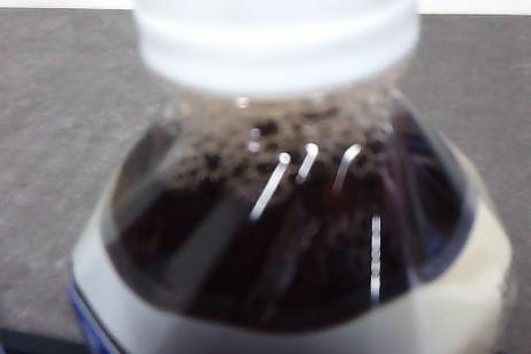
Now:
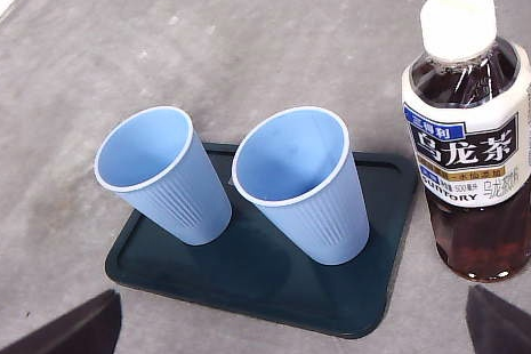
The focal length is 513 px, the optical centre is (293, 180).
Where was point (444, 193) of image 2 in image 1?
out of view
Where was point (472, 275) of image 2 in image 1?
out of view
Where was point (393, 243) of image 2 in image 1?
out of view
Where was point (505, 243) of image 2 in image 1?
out of view
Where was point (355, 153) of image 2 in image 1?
hidden
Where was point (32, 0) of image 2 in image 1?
out of view
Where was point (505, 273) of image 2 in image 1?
out of view
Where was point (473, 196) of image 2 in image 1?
out of view
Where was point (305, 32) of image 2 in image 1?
[85, 135]
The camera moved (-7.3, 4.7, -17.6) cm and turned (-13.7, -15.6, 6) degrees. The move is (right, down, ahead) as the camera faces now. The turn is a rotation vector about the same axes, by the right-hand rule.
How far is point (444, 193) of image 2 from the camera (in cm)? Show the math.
In image 1: out of view, so can't triangulate
Depth by eye ≈ 29.0 cm
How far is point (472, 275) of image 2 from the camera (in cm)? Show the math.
In image 1: out of view, so can't triangulate
Depth by eye ≈ 36.2 cm
